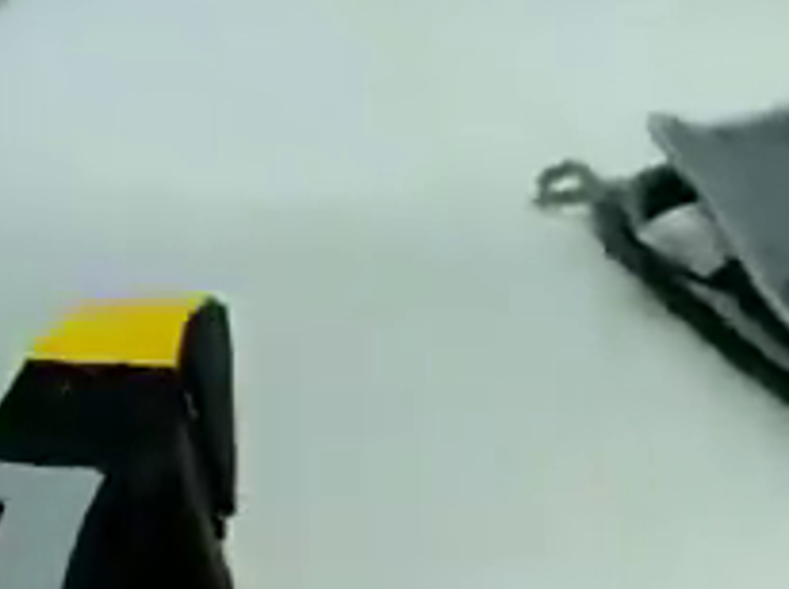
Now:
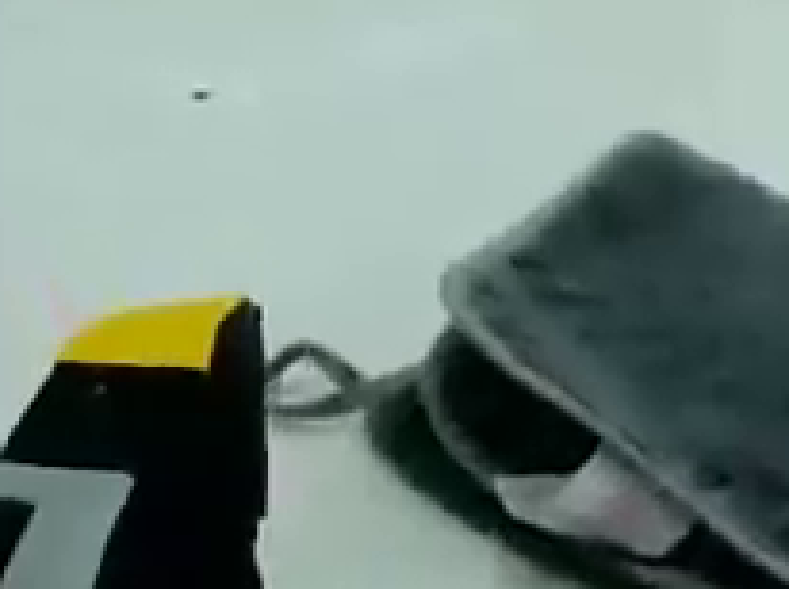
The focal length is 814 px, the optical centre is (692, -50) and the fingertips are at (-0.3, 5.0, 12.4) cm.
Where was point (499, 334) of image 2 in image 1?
[691, 168]
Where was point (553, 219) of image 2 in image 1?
[758, 120]
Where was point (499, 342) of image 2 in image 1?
[692, 174]
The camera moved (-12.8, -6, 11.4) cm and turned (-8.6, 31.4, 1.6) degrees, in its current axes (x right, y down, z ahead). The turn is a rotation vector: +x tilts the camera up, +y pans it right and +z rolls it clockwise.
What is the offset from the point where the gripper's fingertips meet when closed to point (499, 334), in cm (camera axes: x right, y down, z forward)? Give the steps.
In image 1: (691, 168)
Lens distortion: too large to triangulate
Estimated depth ≈ 18.1 cm
Right of the camera ≈ -4.8 cm
Down from the camera ≈ 9.5 cm
Offset = (right, down, depth) - fingertips = (-4.8, 9.5, 18.1) - (-0.3, 5.0, 12.4) = (-4.5, 4.5, 5.7) cm
If I closed now, would that point be between the fingertips? no
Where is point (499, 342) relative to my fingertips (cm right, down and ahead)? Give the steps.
In image 1: (692, 174)
Lens distortion: too large to triangulate
Estimated depth ≈ 17.5 cm
Right of the camera ≈ -4.6 cm
Down from the camera ≈ 9.4 cm
Offset = (right, down, depth) - fingertips = (-4.6, 9.4, 17.5) - (-0.3, 5.0, 12.4) = (-4.3, 4.4, 5.1) cm
If I closed now, would that point be between the fingertips? no
